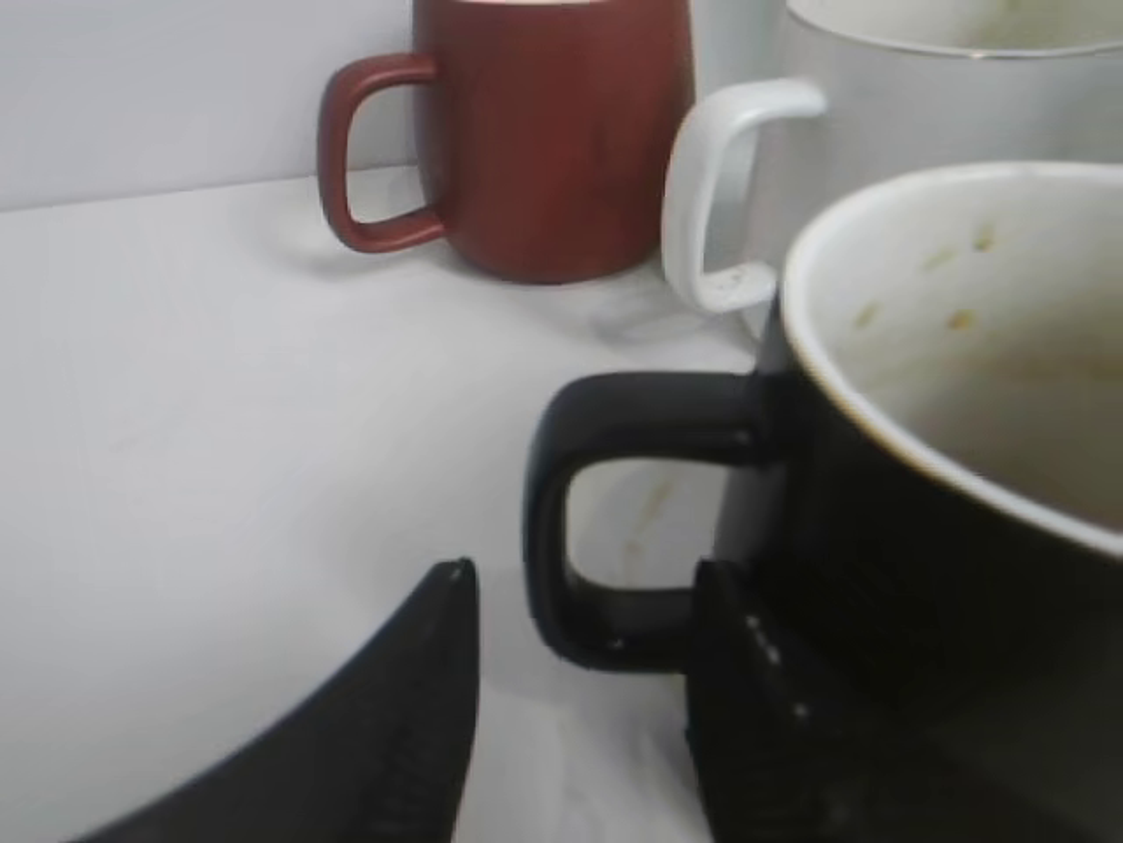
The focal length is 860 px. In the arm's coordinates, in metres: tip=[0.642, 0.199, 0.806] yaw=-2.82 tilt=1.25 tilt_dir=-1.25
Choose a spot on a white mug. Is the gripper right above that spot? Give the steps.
White mug: pixel (899, 86)
Where the gripper would land: (575, 776)
Gap right in the picture ≈ 0.066 m
Gap up in the picture ≈ 0.106 m
Picture right, in the arm's axes = (cos(yaw), sin(yaw)) = (cos(-2.82), sin(-2.82)) = (-0.949, -0.316)
Picture up, in the arm's axes = (-sin(yaw), cos(yaw)) = (0.316, -0.949)
Move = gap right × picture right + gap up × picture up = 0.066 × (-0.949, -0.316) + 0.106 × (0.316, -0.949) = (-0.029, -0.121) m
New position = tip + move = (0.642, 0.199) + (-0.029, -0.121) = (0.613, 0.078) m
Distance to move = √((-0.029)² + (-0.121)²) = 0.124 m
Lined up (within 0.02 m)? 0.124 ≥ 0.02, so no
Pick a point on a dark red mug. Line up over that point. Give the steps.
Dark red mug: pixel (551, 104)
Where the gripper would land: (575, 776)
Gap right in the picture ≈ -0.007 m
Gap up in the picture ≈ 0.156 m
Picture right, in the arm's axes = (cos(yaw), sin(yaw)) = (cos(-2.82), sin(-2.82)) = (-0.949, -0.316)
Picture up, in the arm's axes = (-sin(yaw), cos(yaw)) = (0.316, -0.949)
Move = gap right × picture right + gap up × picture up = -0.007 × (-0.949, -0.316) + 0.156 × (0.316, -0.949) = (0.056, -0.146) m
New position = tip + move = (0.642, 0.199) + (0.056, -0.146) = (0.698, 0.053) m
Distance to move = √(0.056² + (-0.146)²) = 0.156 m
Already lined up (within 0.02 m)? 0.156 ≥ 0.02, so no
